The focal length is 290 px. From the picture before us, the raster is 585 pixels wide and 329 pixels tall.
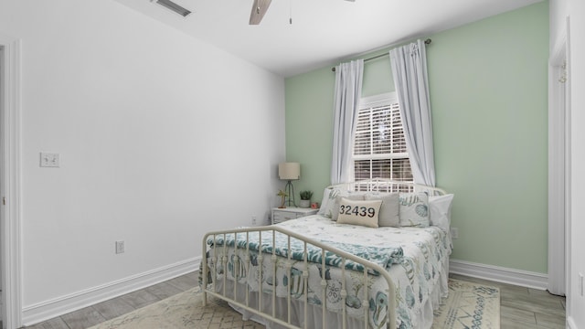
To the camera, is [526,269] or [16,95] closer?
[16,95]

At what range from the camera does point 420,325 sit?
1.83 metres

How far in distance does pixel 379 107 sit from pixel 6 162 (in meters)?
3.67

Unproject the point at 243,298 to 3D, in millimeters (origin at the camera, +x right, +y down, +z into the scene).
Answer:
(-373, 1021, 2207)

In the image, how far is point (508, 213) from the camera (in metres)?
2.86

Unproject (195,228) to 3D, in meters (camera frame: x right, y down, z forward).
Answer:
(-1.14, 0.74, 3.38)

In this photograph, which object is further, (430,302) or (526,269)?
(526,269)

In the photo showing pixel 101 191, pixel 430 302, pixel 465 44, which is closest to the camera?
pixel 430 302

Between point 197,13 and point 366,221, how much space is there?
266cm

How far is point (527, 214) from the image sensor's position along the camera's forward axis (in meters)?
2.77

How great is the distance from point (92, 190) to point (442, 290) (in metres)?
3.16

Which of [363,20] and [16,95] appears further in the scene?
[363,20]

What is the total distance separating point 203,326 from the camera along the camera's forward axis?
207 cm

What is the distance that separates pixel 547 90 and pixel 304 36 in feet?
8.03

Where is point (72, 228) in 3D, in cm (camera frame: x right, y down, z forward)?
(-181, 52, 239)

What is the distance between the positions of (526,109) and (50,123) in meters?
4.18

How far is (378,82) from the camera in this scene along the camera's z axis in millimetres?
3736

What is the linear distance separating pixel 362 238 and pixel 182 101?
7.90 feet

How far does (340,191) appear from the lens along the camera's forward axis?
3527 mm

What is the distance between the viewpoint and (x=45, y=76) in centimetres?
226

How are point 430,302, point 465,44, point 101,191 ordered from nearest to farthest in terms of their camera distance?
point 430,302, point 101,191, point 465,44

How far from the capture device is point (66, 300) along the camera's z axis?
7.60 feet

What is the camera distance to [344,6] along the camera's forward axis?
2.76m
